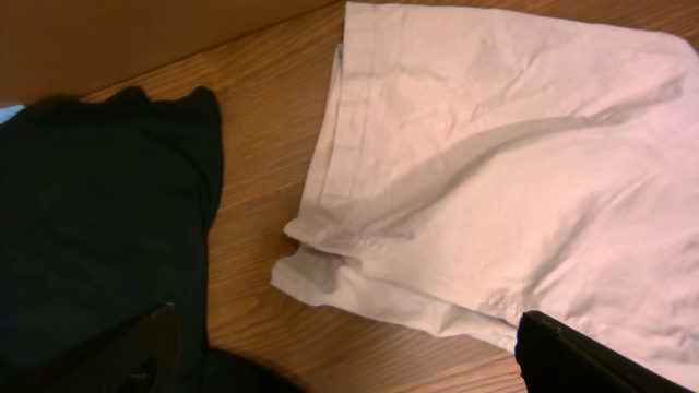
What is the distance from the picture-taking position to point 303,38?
366 mm

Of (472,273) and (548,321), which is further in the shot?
(472,273)

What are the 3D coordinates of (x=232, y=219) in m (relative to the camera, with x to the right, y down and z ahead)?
(-0.119, 0.022, 0.353)

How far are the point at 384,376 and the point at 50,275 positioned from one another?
332 mm

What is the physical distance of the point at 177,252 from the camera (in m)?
0.342

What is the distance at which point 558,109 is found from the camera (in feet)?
1.113

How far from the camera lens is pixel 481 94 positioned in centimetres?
34.6

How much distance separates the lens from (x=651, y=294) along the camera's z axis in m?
0.312

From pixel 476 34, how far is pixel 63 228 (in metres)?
0.445

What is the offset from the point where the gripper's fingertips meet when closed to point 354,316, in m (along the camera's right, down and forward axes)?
(0.004, 0.079, 0.241)

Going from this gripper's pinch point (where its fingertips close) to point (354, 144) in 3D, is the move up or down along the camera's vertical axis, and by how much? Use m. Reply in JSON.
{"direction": "up", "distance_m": 0.086}

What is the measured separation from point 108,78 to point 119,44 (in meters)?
0.061

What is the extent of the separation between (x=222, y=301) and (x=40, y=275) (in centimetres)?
17.3

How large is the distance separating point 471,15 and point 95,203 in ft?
1.357

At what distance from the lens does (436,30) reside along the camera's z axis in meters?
0.350

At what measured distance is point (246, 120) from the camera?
362 mm

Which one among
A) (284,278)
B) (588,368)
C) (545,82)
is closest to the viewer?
(588,368)

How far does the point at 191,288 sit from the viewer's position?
0.341 metres

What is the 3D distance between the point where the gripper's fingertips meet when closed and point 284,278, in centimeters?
22.4

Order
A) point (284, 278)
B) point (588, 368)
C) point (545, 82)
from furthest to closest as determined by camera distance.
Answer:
point (545, 82)
point (284, 278)
point (588, 368)

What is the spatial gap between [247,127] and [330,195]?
0.112 metres

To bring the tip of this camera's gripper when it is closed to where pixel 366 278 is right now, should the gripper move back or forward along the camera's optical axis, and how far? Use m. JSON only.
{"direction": "forward", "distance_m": 0.222}

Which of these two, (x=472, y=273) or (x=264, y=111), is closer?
(x=472, y=273)

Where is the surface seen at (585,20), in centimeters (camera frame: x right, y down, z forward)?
(23.4, -17.7, 35.0)

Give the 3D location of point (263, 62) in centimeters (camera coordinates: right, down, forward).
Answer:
(-9.1, -14.0, 36.6)

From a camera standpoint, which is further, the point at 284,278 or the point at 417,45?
the point at 417,45

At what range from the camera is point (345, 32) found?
13.59 inches
